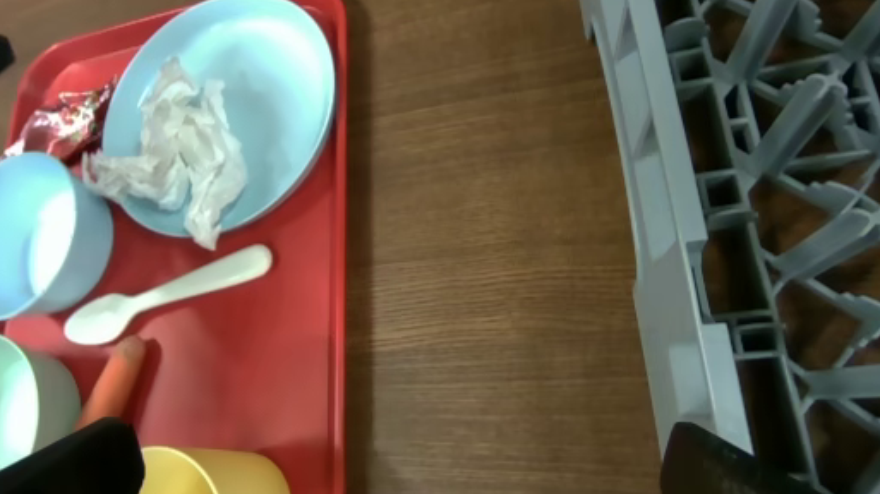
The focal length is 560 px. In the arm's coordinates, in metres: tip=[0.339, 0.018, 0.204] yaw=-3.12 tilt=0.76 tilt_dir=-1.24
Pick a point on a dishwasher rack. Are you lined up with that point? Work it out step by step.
Dishwasher rack: pixel (781, 194)
Where the gripper would land, going straight down: (511, 421)
Error right in the picture ≈ 0.140 m
Error up in the picture ≈ 0.109 m
Picture right, in the arm's axes = (cos(yaw), sin(yaw)) = (cos(-3.12), sin(-3.12)) = (-1.000, -0.022)
Picture up, in the arm's axes = (-sin(yaw), cos(yaw)) = (0.022, -1.000)
Move = error right × picture right + error up × picture up = 0.140 × (-1.000, -0.022) + 0.109 × (0.022, -1.000) = (-0.138, -0.112) m
Goal = tip + move = (0.339, 0.018) + (-0.138, -0.112) = (0.201, -0.094) m
Length of the move = √((-0.138)² + (-0.112)²) = 0.178 m
Lined up (within 0.02 m)? 0.178 ≥ 0.02, so no
